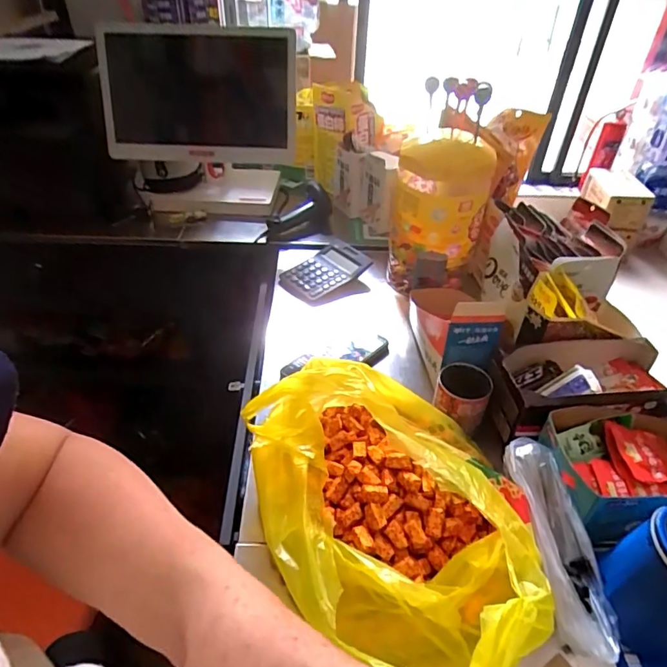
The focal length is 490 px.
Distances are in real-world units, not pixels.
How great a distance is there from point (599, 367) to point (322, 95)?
2.122 feet

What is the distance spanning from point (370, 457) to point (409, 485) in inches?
2.00

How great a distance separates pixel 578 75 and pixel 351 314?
5.875 ft

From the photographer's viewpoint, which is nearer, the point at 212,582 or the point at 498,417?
the point at 212,582

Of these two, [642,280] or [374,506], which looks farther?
[642,280]

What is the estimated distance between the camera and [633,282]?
2.077 m

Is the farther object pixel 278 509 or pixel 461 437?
pixel 461 437

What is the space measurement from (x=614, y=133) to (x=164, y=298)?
6.629 ft

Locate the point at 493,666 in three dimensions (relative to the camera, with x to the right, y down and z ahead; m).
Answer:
(0.097, 0.203, 0.300)

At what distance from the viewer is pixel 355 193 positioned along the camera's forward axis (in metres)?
0.934

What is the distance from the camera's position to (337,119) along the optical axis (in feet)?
2.963

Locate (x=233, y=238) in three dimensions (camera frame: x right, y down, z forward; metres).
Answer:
(-0.191, -0.181, 0.938)

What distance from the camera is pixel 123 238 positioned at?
3.082ft

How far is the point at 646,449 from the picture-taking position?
0.541 meters

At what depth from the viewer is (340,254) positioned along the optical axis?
85.7 centimetres

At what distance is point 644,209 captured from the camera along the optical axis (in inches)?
79.03

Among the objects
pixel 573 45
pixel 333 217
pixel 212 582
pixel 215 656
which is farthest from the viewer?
pixel 573 45

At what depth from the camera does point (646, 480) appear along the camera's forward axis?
1.676 ft

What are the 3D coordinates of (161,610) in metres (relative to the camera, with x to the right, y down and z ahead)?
(-0.078, 0.126, 0.224)

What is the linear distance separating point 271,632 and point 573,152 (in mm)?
2480

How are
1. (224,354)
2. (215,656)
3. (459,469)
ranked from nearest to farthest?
(215,656) → (459,469) → (224,354)

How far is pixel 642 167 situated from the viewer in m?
2.095

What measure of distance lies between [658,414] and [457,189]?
0.377 m
